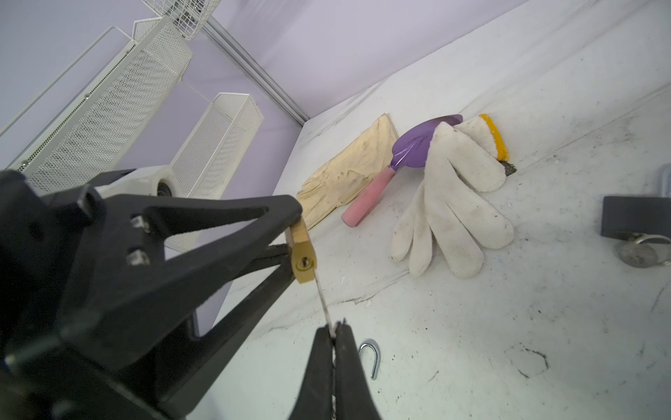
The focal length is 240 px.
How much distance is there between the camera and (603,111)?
21.4cm

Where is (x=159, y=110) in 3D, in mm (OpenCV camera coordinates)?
(-371, -187, 509)

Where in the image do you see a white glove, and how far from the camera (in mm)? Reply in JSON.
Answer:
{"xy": [454, 204], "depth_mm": 258}

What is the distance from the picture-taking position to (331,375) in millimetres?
70

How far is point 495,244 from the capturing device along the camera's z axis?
220 mm

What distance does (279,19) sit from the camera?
1.748 feet

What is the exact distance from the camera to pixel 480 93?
1.049ft

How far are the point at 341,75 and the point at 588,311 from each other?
1.936 ft

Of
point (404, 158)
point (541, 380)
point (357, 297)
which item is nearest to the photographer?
point (541, 380)

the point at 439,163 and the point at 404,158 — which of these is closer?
the point at 439,163

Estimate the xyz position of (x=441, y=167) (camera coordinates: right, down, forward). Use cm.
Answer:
(12.8, -3.8, 27.4)

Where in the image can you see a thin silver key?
(323,302)

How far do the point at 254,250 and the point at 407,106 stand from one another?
1.331 ft

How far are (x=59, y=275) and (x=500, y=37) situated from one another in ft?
1.620

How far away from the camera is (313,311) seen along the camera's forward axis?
0.339 meters

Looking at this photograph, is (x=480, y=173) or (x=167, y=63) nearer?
(x=480, y=173)

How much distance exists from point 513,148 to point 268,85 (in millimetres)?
638

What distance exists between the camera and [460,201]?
0.842ft

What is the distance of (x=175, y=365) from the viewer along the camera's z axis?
84 mm

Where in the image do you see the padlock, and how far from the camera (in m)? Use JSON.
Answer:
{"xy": [301, 258], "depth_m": 0.105}
